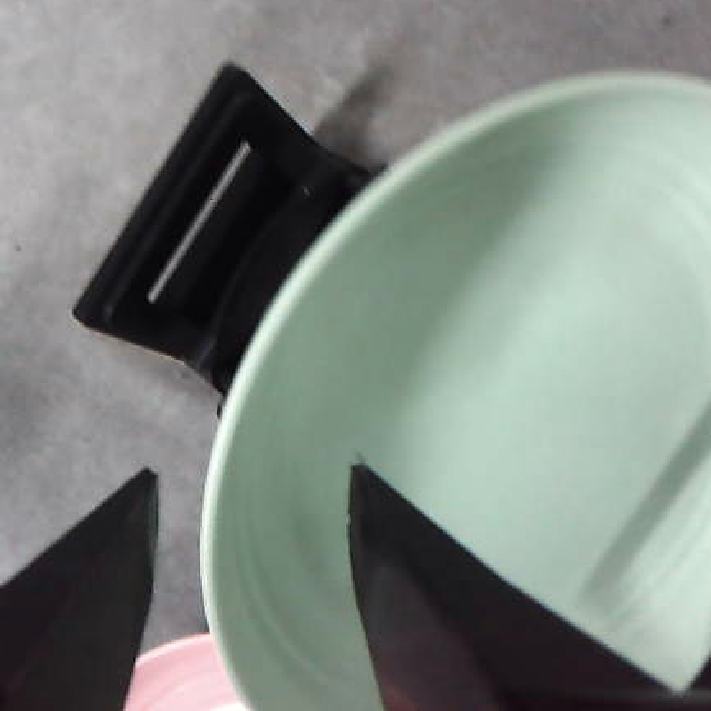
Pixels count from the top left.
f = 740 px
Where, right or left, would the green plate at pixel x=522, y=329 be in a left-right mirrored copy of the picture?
Left

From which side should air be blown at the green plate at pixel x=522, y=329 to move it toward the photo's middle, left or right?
Right

